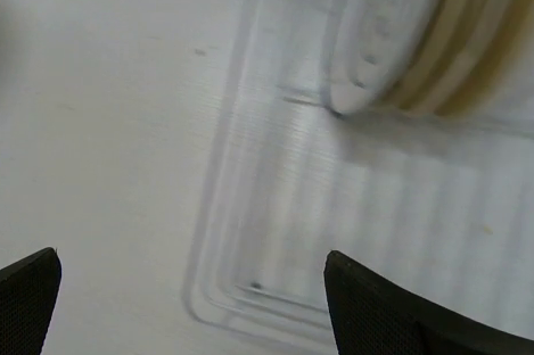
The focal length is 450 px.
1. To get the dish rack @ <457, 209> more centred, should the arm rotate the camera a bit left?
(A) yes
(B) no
(B) no
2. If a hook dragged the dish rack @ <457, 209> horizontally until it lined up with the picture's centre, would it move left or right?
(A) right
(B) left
(B) left
